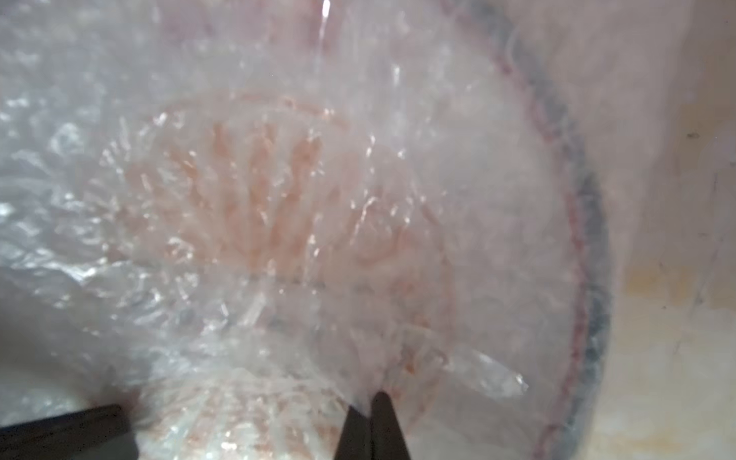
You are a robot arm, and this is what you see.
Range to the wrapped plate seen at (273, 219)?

3.6 inches

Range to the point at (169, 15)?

3.0 inches

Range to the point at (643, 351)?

4.4 inches

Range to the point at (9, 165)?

3.1 inches

